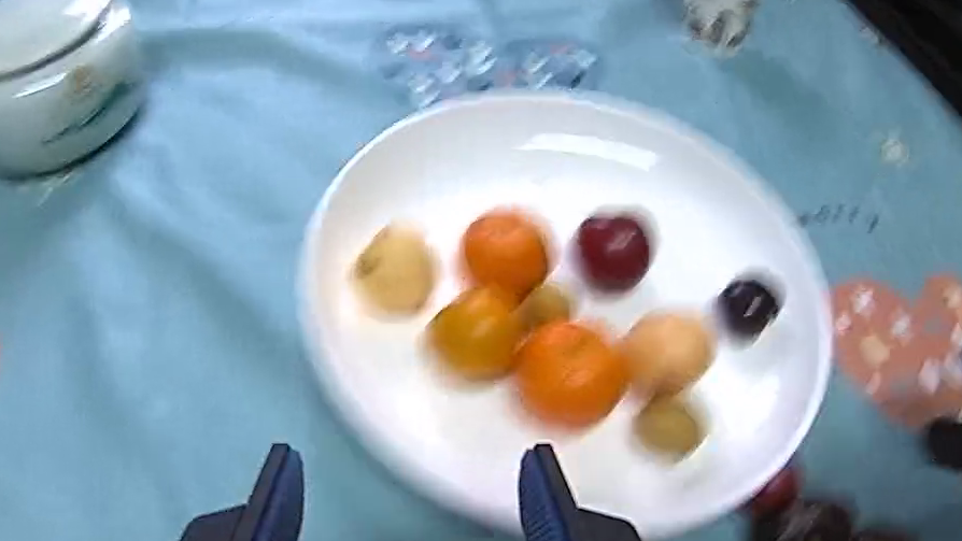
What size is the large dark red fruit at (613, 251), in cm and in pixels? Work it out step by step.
True size ≈ 3.6 cm
Opposite edges: (613, 213), (613, 290)
Size in the image = 290 - 213 = 77 px
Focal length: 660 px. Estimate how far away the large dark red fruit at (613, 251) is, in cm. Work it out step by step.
Depth = focal length · true size / size in the image = 660 · 3.6 / 77 = 30.9 cm
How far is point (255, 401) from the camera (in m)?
0.281
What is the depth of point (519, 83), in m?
0.428
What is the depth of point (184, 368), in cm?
28.8
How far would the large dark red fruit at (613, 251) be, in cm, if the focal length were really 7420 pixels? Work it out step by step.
Depth = focal length · true size / size in the image = 7420 · 3.6 / 77 = 346.9 cm
